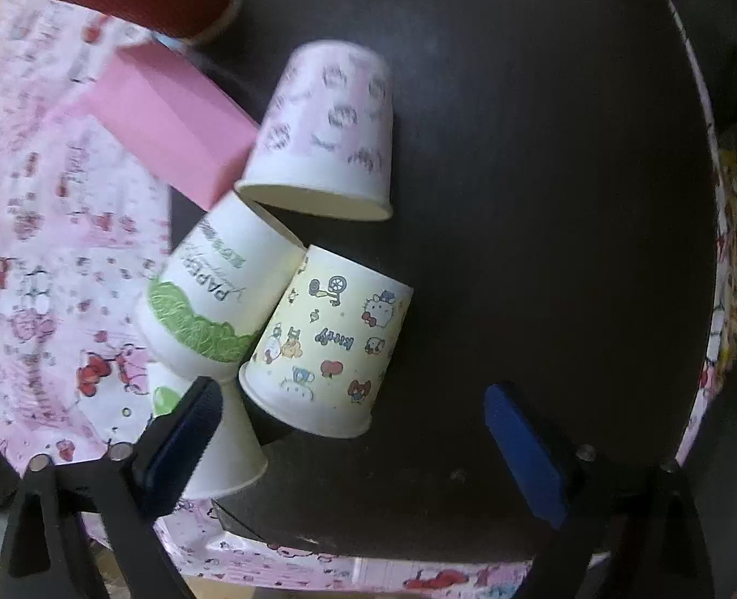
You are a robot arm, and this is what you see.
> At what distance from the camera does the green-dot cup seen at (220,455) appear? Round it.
Close to 7 in.
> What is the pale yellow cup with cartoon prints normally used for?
It is normally used for holding a drink.
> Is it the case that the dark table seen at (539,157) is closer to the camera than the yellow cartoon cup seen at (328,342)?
Nope.
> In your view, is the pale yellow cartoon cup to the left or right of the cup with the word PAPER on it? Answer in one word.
Right
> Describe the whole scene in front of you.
Several patterned paper cups and a pink object are grouped on the left side of a dark surface, with a patterned pink and white cloth beside them. The right side of the surface is mostly empty. Your gripper's two fingers reach in from the bottom of the view.
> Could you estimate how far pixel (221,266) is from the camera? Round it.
It's roughly 5 in from the lens.
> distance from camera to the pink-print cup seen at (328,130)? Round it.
It's roughly 5 in from the lens.
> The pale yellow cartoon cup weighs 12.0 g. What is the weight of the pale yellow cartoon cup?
The pale yellow cartoon cup weighs 12.0 g.
